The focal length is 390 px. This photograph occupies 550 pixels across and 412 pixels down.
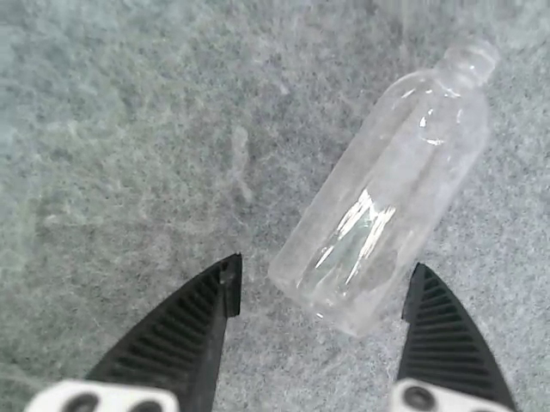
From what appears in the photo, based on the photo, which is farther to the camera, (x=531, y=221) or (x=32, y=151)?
(x=531, y=221)

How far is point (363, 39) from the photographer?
152 millimetres

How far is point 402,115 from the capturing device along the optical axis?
164mm

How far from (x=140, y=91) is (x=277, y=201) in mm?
63

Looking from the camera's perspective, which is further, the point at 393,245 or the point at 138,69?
the point at 393,245

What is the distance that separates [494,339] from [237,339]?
14.6 centimetres

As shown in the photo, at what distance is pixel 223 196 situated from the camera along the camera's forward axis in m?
0.15

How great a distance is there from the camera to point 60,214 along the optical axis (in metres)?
0.13

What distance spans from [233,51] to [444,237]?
0.13 metres

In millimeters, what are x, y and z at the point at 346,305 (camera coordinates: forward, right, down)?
(176, 29, 45)

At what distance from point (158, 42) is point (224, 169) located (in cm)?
4.8

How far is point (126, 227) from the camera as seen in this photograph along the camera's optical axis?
13.8 centimetres

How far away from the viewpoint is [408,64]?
160mm

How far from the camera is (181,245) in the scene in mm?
145

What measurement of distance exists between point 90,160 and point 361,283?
0.397ft

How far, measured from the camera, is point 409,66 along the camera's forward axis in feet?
0.53

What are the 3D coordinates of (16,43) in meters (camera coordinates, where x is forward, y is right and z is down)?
(0.118, -0.081, -0.050)

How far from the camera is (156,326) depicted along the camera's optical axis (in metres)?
0.10

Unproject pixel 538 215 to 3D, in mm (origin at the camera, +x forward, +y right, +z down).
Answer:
(204, 134, 5)

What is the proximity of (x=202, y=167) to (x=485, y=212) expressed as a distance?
0.14 meters

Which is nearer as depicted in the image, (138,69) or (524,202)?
(138,69)
